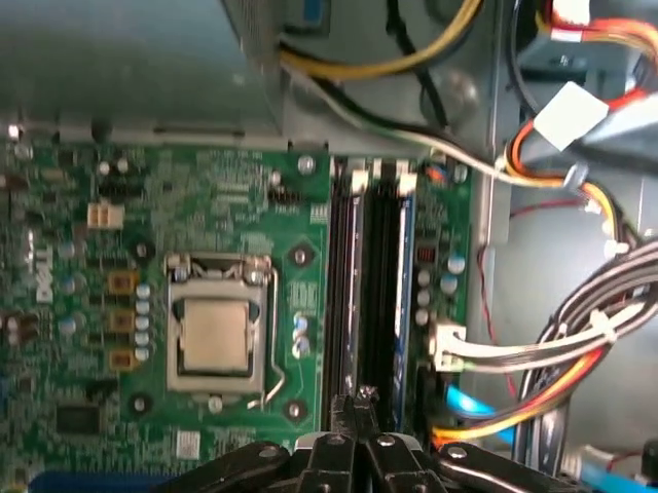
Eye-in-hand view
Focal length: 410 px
> Tell me the actual length of the processor socket.
around 67 mm
> Camera-to-look-alike stick range?
around 178 mm
> How about the processor socket, does it exceed 89 mm across? (Y/N)
N
> I'm wondering how far the processor socket at column 214, row 329 is from the white connector at column 445, row 344.
around 105 mm
> Could you estimate how far the green motherboard is from the camera?
around 194 mm
